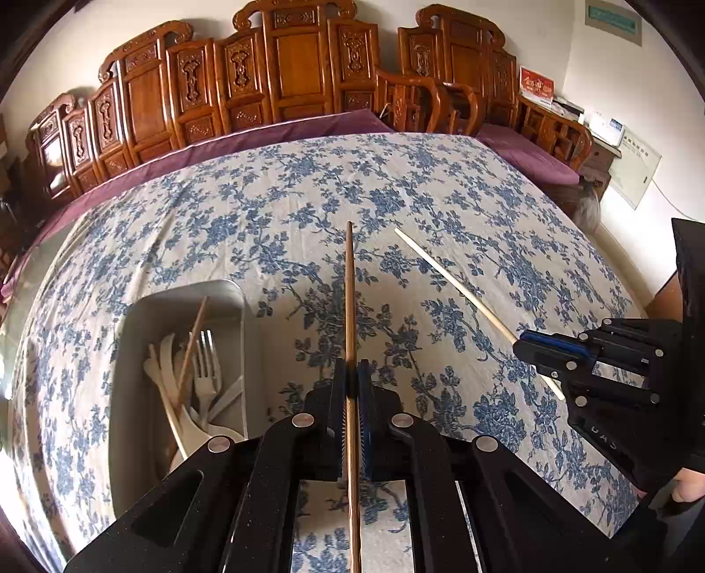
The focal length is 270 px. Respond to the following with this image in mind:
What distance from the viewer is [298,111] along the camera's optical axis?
929mm

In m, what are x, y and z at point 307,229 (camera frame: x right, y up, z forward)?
(-0.054, 0.086, 0.319)

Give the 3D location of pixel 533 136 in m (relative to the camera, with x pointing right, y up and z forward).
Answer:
(0.937, 0.842, 0.973)

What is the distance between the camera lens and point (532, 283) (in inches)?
10.77

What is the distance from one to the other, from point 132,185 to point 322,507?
3.703ft

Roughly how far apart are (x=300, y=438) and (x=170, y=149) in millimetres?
1326

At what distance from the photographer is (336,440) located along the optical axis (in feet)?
0.25

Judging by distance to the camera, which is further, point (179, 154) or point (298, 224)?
point (179, 154)

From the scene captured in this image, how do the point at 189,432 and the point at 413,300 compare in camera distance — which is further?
the point at 413,300

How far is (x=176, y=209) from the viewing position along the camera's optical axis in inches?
14.29

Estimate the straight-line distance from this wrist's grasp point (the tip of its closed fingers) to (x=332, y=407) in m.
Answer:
0.04

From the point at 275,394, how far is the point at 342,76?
1.21m

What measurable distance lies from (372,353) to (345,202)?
22.1 cm

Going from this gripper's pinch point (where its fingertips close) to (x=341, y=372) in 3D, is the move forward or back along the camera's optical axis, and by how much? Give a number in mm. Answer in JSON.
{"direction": "back", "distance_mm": 22}

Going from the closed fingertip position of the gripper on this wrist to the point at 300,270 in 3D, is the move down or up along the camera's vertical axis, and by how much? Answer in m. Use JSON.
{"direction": "up", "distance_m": 0.065}

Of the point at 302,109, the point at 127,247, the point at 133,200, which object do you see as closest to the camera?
the point at 127,247

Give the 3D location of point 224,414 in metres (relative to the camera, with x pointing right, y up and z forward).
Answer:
(-0.102, -0.092, 0.186)

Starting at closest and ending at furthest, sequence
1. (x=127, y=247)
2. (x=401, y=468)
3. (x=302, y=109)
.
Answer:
1. (x=401, y=468)
2. (x=127, y=247)
3. (x=302, y=109)

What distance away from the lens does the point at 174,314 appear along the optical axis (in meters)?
0.21

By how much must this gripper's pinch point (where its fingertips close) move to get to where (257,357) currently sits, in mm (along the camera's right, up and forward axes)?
(-73, -9, 67)

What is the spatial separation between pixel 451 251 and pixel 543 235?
18.4 centimetres

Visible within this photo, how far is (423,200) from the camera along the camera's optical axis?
36.1 cm

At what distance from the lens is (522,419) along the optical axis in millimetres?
183

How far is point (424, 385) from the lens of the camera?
20.7 cm

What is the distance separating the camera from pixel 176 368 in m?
0.19

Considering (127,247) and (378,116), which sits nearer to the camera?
(127,247)

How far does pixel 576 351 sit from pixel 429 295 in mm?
154
